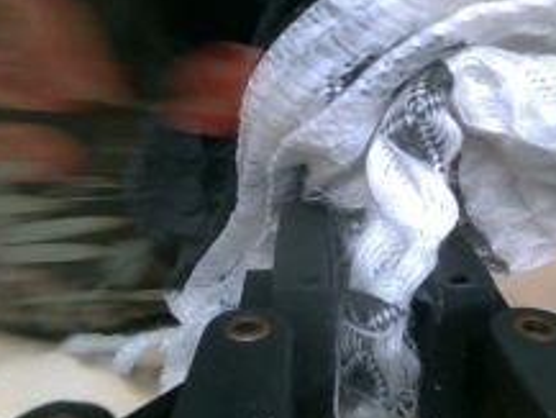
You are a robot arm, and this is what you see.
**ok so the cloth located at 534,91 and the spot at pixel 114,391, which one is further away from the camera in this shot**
The spot at pixel 114,391.

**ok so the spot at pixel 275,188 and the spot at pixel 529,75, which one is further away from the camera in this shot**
The spot at pixel 275,188.

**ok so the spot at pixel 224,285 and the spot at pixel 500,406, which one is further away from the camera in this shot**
The spot at pixel 224,285.

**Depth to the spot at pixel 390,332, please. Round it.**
The spot at pixel 390,332 sits about 3 inches away.

